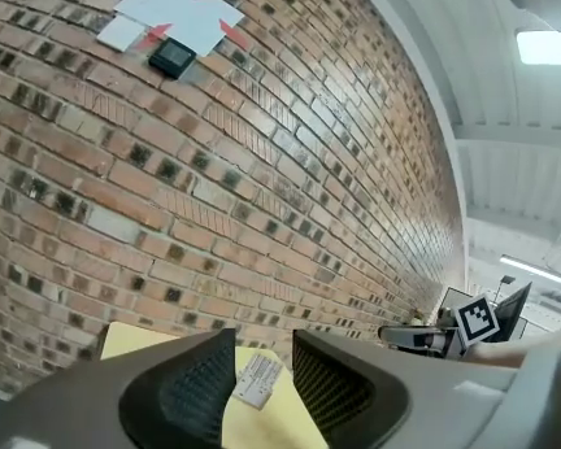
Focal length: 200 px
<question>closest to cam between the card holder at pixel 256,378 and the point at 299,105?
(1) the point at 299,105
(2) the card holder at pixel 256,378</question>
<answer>2</answer>
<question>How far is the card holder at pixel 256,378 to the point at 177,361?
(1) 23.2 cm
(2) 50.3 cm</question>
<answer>2</answer>
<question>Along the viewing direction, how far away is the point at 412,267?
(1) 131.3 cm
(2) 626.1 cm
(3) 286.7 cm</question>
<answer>1</answer>
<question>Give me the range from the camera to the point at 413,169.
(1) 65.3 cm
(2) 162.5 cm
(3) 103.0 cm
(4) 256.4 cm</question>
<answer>3</answer>
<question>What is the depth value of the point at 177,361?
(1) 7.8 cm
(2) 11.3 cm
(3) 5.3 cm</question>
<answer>3</answer>
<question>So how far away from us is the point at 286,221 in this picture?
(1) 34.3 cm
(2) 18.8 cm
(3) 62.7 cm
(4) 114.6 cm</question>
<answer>3</answer>
